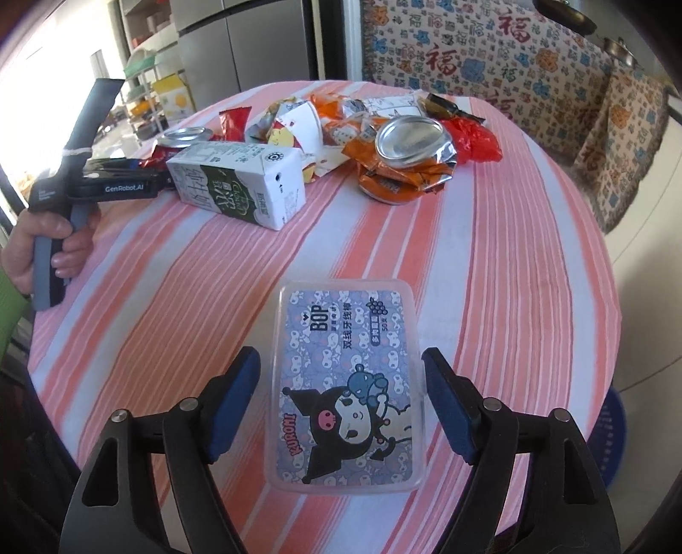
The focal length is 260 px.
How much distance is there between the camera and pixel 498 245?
0.522ft

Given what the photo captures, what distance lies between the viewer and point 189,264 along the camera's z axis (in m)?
0.163

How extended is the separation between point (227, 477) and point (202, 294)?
108 mm

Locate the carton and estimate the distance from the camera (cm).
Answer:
(239, 187), 16.0 cm

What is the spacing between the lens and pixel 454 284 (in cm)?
14.9

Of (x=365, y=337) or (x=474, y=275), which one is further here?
(x=474, y=275)

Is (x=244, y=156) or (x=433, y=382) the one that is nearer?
(x=433, y=382)

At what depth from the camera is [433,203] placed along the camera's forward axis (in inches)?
7.40

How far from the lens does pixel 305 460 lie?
0.090 metres

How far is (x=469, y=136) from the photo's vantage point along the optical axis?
17.9 cm

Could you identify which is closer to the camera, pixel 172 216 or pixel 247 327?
pixel 247 327

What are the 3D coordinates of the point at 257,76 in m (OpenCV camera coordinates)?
(-0.353, -0.898, 0.844)

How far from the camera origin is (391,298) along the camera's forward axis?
0.129 m

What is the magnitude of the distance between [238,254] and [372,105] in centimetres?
19.9

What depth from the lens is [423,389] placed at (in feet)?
0.349

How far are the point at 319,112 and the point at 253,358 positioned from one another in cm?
22.2

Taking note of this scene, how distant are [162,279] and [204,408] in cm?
12.7

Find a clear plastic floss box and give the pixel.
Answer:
(348, 383)

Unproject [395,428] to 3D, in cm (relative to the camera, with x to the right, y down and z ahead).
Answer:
(2.4, 6.2, 9.6)
